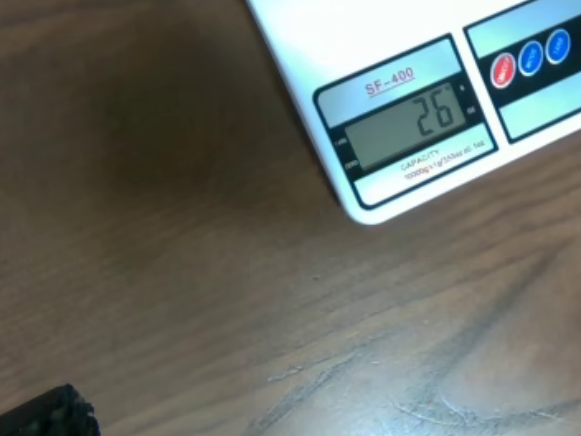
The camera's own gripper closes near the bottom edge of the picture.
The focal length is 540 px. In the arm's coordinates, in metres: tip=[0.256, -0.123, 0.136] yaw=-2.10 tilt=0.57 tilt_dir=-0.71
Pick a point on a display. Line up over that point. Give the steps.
Display: pixel (421, 119)
Going straight down, the gripper lands at: (309, 347)
Gap right in the picture ≈ 0.046 m
Gap up in the picture ≈ 0.098 m
Picture right, in the arm's axes = (cos(yaw), sin(yaw)) = (cos(-2.10), sin(-2.10)) = (-0.505, -0.863)
Picture up, in the arm's axes = (-sin(yaw), cos(yaw)) = (0.863, -0.505)
Move = gap right × picture right + gap up × picture up = 0.046 × (-0.505, -0.863) + 0.098 × (0.863, -0.505) = (0.061, -0.089) m
New position = tip + move = (0.256, -0.123) + (0.061, -0.089) = (0.317, -0.212) m
Distance to move = √(0.061² + (-0.089)²) = 0.108 m
Already lined up (within 0.02 m)? 0.108 ≥ 0.02, so no
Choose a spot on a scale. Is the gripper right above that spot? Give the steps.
Scale: pixel (448, 42)
Going straight down, the gripper lands at: (309, 347)
Gap right in the picture ≈ 0.056 m
Gap up in the picture ≈ 0.134 m
Picture right, in the arm's axes = (cos(yaw), sin(yaw)) = (cos(-2.10), sin(-2.10)) = (-0.505, -0.863)
Picture up, in the arm's axes = (-sin(yaw), cos(yaw)) = (0.863, -0.505)
Move = gap right × picture right + gap up × picture up = 0.056 × (-0.505, -0.863) + 0.134 × (0.863, -0.505) = (0.087, -0.116) m
New position = tip + move = (0.256, -0.123) + (0.087, -0.116) = (0.343, -0.239) m
Distance to move = √(0.087² + (-0.116)²) = 0.145 m
Lined up (within 0.02 m)? 0.145 ≥ 0.02, so no
